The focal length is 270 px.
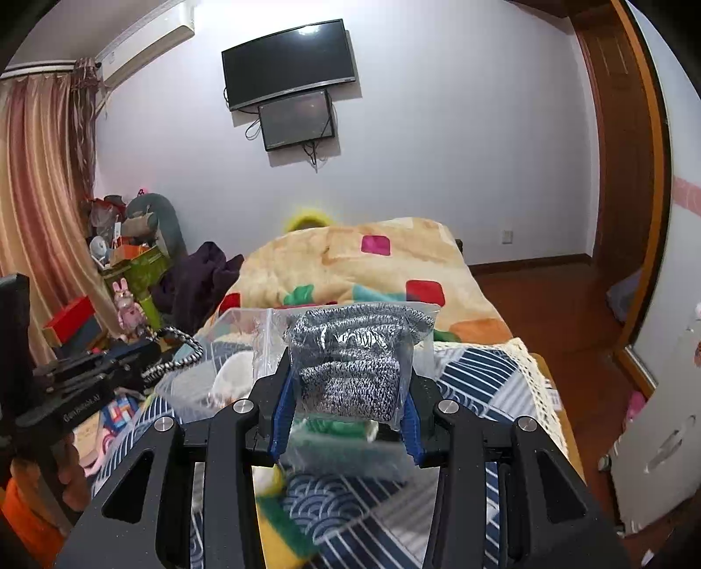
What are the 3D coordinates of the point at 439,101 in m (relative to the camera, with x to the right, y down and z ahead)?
(0.538, -1.051, 1.166)

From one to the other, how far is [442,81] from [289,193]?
1125 mm

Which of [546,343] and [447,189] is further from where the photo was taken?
[447,189]

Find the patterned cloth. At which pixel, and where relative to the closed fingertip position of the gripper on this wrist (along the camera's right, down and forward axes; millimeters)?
[478,385], offset (138, 61, 111)

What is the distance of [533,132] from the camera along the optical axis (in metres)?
1.16

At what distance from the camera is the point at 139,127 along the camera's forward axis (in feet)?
4.01

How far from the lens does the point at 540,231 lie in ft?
4.86

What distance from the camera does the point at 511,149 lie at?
124.7 cm

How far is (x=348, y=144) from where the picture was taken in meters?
1.33

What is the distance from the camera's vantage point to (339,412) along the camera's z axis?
103mm

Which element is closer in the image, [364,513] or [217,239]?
[364,513]

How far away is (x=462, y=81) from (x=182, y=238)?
2011mm

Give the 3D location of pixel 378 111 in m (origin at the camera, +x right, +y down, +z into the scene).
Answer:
(0.197, -0.971, 1.227)

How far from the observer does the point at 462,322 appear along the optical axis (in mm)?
473

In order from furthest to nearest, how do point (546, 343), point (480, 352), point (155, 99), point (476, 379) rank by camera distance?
point (155, 99), point (546, 343), point (480, 352), point (476, 379)

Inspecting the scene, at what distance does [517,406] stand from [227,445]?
0.25 meters

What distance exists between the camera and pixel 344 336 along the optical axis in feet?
0.37

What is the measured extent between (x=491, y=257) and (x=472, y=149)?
2.347ft
